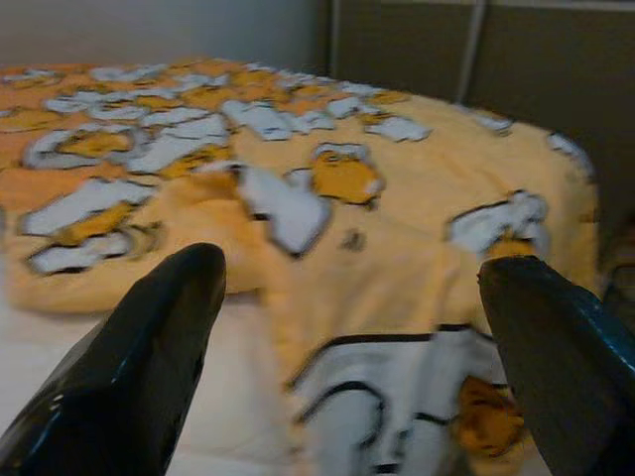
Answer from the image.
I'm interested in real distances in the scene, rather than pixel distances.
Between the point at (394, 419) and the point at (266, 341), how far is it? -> around 0.121 m
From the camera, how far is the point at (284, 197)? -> around 0.341 m
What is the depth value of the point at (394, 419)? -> around 0.324 m
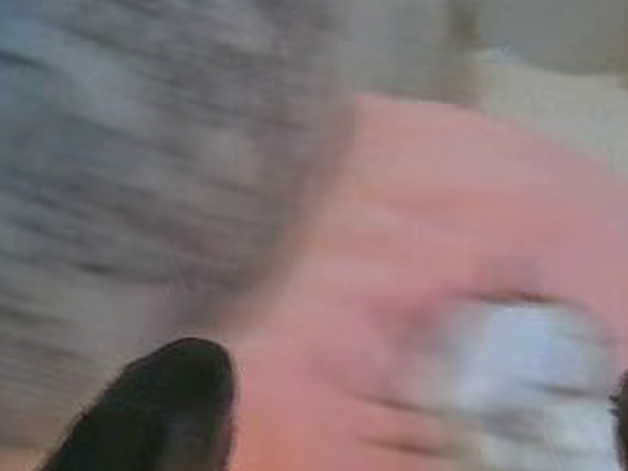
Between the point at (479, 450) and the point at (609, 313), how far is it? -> around 0.087 m
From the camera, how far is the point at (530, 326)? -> around 0.220 m
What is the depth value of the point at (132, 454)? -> around 0.071 m
